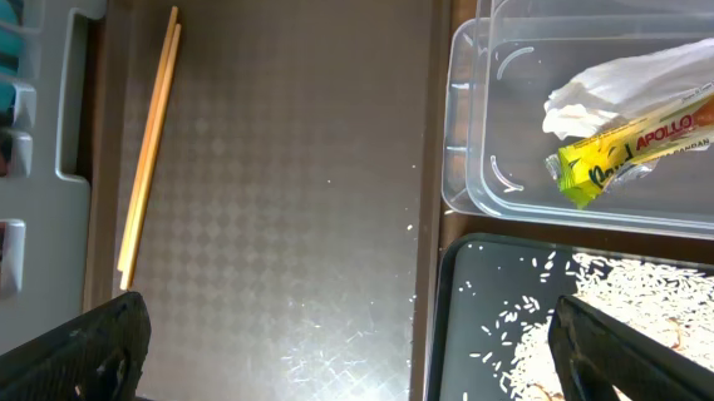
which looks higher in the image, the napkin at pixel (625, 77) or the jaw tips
The napkin at pixel (625, 77).
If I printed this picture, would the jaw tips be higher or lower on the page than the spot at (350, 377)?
Higher.
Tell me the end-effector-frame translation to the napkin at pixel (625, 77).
Right by 17.5 cm, then up by 2.6 cm, then forward by 18.6 cm.
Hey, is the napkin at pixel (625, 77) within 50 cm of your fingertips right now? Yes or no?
Yes.
